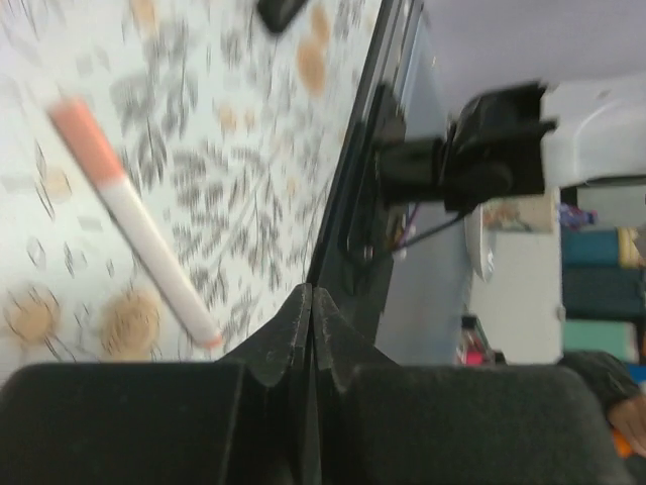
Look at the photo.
### Please determine whether the surface at <320, 97> is closer to the camera than the surface at <383, 117>. (yes/no)
Yes

### Which is nearer to us in this shot, the surface at <540, 247> or the surface at <166, 36>?
The surface at <166, 36>

### Please tell me the depth of the surface at <555, 346> as seen from the camera. (Unit: cm) A rough figure will do.
195 cm

### i need the depth for the surface at <258, 219>
(Unit: cm) A rough figure will do.
24 cm

